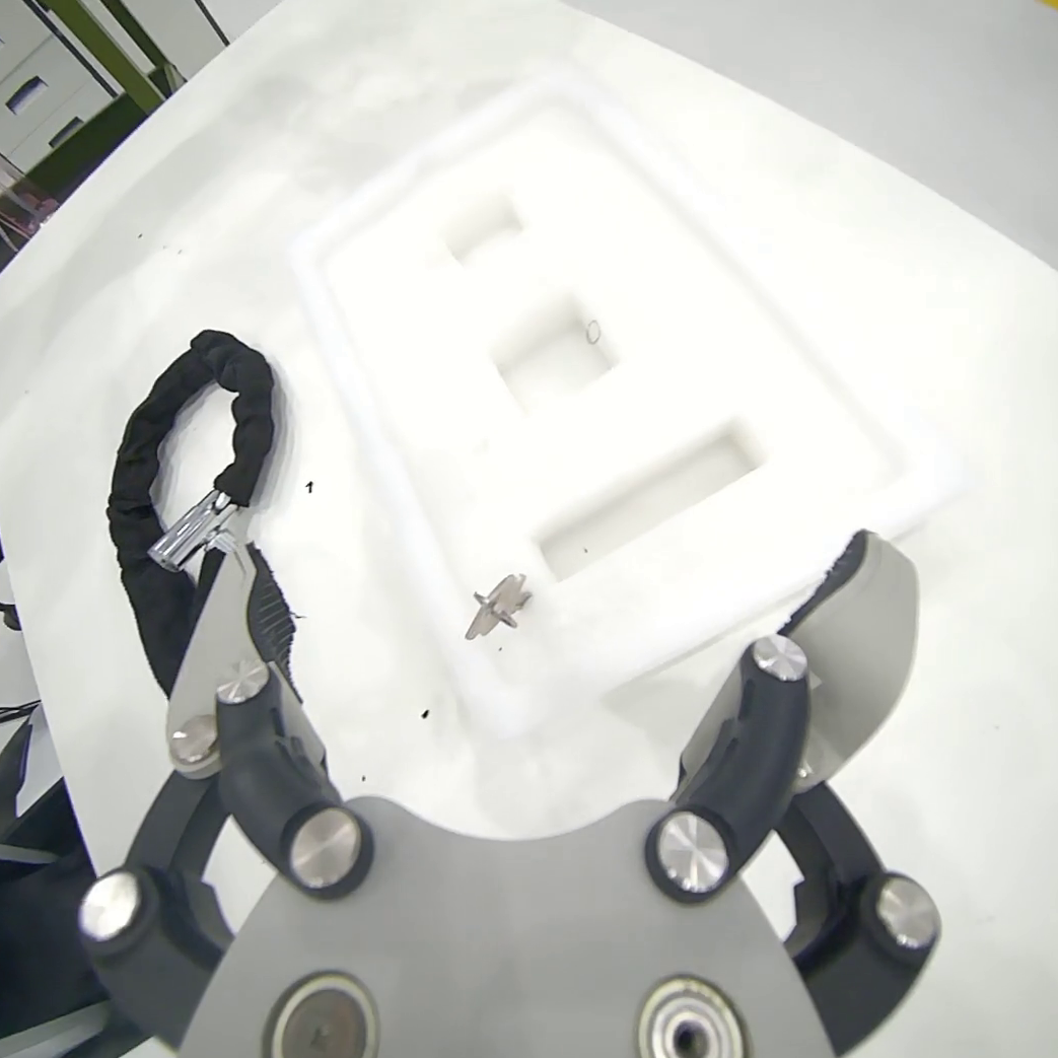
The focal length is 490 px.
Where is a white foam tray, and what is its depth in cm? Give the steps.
Location: (580, 392)
Opposite edges: (386, 506), (780, 265)
Size in the image = sqrt((780 - 386)^2 + (506 - 265)^2) = 462 px
True size: about 21.2 cm
Distance from the camera = focal length * true size / size in the image = 490 * 21.2 / 462 = 22.5 cm
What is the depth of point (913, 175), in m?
0.228
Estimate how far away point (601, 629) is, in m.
0.193
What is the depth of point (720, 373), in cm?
20.7
